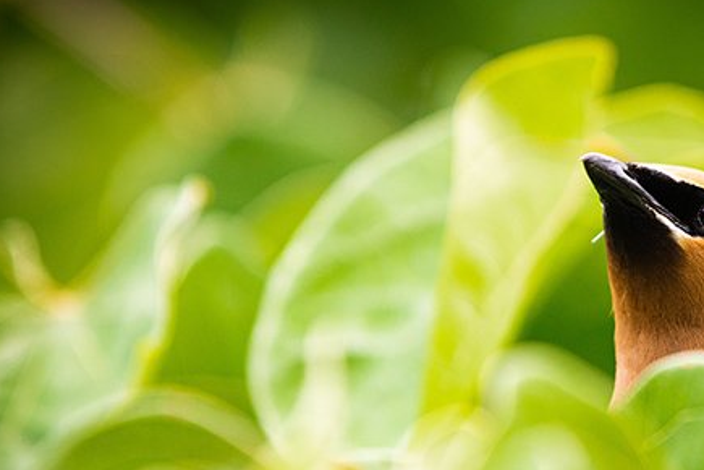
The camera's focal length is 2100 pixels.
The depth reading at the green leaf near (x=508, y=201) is 29.4 centimetres.
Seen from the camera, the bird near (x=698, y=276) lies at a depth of 31.9 centimetres.
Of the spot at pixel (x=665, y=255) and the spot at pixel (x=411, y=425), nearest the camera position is the spot at pixel (x=411, y=425).
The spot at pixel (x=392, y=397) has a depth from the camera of 28.0 centimetres.
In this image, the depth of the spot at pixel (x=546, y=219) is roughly 29.3 centimetres.
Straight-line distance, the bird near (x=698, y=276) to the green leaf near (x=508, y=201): 3.9 centimetres.
